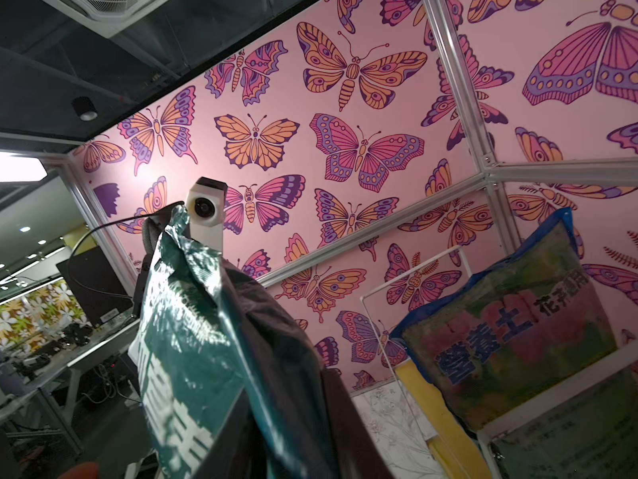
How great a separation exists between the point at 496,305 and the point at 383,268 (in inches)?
20.88

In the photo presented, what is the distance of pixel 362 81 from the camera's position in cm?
68.3

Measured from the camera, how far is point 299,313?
812 millimetres

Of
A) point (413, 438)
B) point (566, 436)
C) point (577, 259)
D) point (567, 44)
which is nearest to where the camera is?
point (566, 436)

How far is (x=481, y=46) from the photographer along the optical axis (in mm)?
588

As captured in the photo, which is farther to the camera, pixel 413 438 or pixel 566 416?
pixel 413 438

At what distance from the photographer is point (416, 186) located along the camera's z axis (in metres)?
0.74

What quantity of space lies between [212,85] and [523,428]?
80.7 cm

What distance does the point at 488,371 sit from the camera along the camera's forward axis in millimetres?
249

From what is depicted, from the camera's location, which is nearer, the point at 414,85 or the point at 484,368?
the point at 484,368

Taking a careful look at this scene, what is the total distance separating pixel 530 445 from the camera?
0.764 feet

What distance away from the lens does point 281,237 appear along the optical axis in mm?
762

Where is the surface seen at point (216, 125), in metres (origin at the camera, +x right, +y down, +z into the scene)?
(-0.277, -0.286, 0.693)

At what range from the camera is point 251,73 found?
2.198 ft

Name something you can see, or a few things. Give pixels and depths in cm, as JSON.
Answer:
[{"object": "shelf", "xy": [451, 435], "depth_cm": 38.9}, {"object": "blue-edged bag", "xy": [517, 331], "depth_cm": 25.6}]

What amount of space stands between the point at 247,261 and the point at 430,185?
0.54 meters

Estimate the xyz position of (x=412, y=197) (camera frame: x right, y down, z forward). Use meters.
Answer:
(0.244, -0.105, 0.743)

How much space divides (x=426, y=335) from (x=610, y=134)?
451 millimetres
